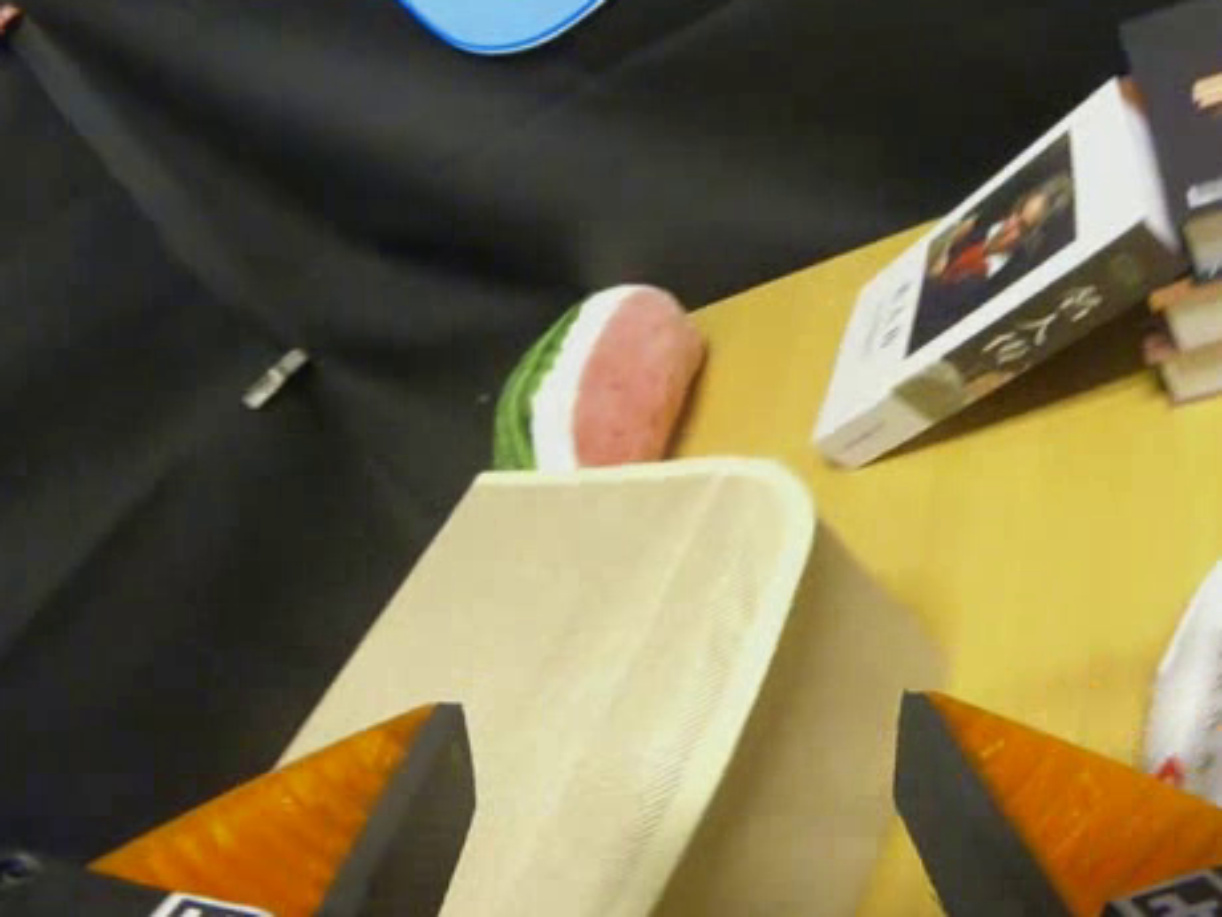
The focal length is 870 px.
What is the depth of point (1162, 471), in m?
0.40
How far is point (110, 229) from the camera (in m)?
1.00
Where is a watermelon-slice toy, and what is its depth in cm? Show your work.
Pixel: (604, 384)
Endpoints: (508, 378), (697, 378)
Span in the image = 697 - 508 = 189 px
True span: about 15.4 cm
Distance from the camera = focal length * true span / span in the image = 870 * 15.4 / 189 = 70.9 cm
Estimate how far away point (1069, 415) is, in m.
0.47
